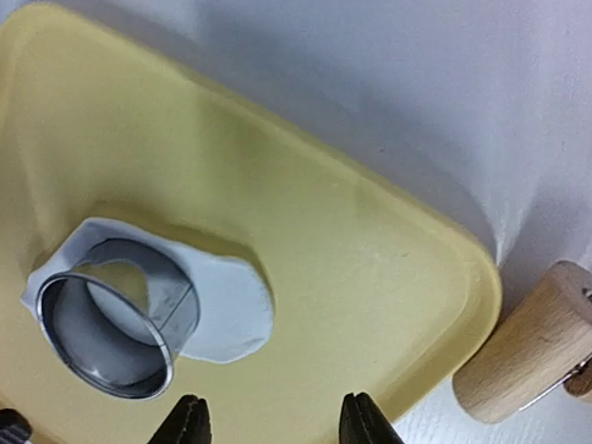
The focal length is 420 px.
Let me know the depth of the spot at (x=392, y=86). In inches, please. 4.8 in
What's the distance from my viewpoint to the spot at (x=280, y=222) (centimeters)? 14.7 cm
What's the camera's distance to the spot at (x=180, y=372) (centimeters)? 19.1 cm
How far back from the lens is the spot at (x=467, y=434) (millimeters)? 177 mm
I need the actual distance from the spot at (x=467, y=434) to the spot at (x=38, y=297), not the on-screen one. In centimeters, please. 20.0 cm
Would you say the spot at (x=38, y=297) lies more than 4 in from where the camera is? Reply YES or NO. YES
